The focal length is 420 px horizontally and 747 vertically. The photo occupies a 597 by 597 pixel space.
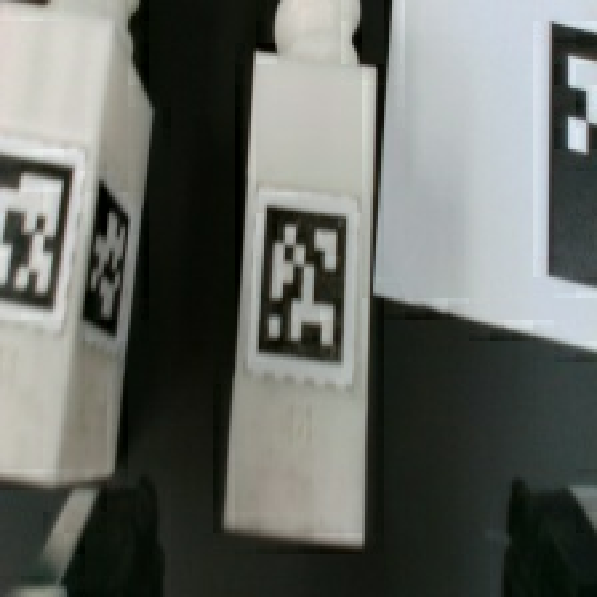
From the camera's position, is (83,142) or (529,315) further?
(529,315)

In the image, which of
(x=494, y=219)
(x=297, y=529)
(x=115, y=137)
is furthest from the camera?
(x=494, y=219)

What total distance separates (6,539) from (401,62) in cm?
14.3

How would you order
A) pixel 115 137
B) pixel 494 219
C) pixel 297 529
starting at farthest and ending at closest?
pixel 494 219 → pixel 115 137 → pixel 297 529

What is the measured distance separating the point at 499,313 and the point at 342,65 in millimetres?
65

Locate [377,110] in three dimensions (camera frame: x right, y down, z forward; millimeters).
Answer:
(24, -33, 134)

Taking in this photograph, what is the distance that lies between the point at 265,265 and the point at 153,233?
0.049 m

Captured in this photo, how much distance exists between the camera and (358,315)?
0.096 m

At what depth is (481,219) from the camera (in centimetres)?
13.1

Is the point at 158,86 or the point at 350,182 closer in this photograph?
the point at 350,182

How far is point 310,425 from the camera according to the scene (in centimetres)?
9.3

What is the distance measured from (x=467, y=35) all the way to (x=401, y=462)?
0.264 ft

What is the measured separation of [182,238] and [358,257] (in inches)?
2.32

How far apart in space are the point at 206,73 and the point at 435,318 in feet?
0.275

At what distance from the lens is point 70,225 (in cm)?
9.8

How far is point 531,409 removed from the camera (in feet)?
0.406

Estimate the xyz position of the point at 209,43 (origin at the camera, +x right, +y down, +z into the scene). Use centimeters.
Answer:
(-3.0, -4.6, 13.7)

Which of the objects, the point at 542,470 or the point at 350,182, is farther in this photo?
the point at 542,470

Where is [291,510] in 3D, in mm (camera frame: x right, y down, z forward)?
(-2, 26, 90)

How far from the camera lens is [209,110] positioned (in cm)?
13.4

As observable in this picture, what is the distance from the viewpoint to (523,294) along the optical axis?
12.8cm

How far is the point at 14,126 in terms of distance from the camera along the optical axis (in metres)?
0.101

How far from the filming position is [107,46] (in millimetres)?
104
